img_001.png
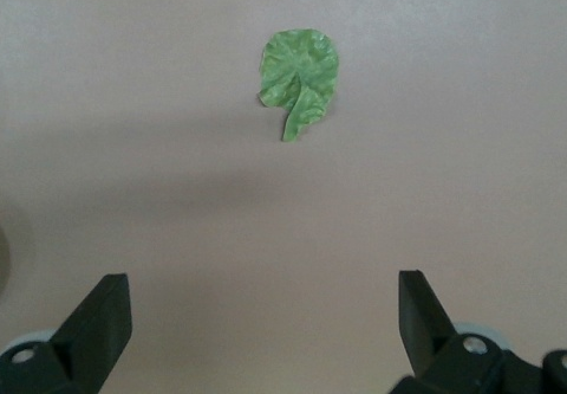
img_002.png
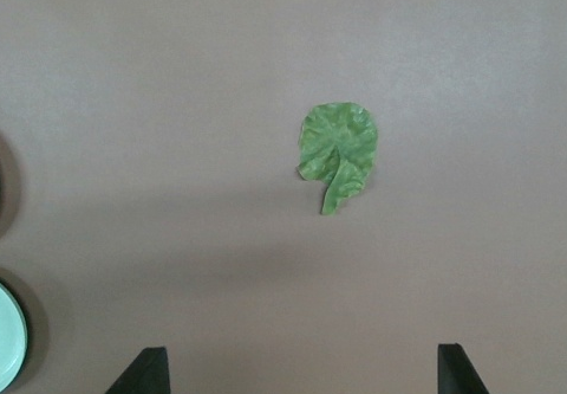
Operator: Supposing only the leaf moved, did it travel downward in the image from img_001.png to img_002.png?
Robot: Yes
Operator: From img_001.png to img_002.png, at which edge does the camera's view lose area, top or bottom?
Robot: Bottom
